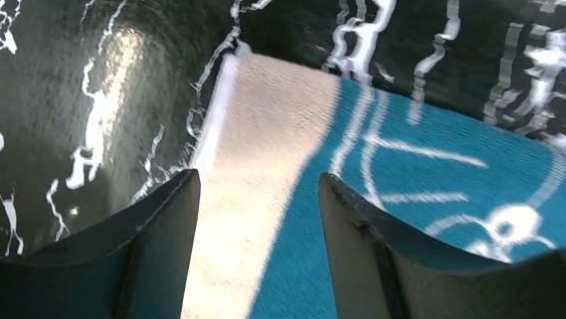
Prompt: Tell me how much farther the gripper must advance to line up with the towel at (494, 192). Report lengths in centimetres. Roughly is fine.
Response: 3

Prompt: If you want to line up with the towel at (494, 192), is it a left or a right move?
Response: right

